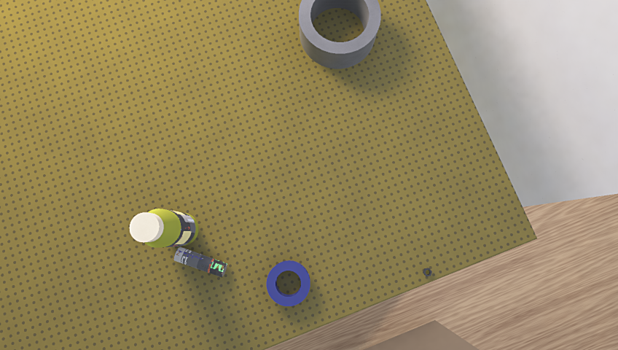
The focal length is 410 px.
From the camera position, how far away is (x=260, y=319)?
0.524 metres

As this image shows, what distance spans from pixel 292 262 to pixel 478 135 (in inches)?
11.87

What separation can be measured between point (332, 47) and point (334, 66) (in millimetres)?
42

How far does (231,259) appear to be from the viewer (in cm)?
53.6

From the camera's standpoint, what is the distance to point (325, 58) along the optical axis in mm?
548

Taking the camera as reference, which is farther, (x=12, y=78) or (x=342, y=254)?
(x=12, y=78)

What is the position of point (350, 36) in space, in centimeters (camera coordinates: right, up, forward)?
(5.8, 19.5, 58.0)

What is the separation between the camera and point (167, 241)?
44.8 cm

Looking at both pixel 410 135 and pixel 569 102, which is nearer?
pixel 410 135

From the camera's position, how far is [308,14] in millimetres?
534

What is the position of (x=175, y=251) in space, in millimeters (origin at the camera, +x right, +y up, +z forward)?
(-173, -100, 537)

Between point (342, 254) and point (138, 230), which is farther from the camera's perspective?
point (342, 254)

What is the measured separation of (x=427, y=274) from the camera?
0.531 m

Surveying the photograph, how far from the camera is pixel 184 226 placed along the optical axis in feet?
1.580

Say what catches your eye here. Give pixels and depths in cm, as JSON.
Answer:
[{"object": "battery", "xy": [200, 262], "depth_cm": 51.7}, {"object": "bottle", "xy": [164, 228], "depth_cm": 43.4}]

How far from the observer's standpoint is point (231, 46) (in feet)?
1.899

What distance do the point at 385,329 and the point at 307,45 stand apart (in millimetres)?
1099

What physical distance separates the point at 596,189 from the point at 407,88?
0.435m
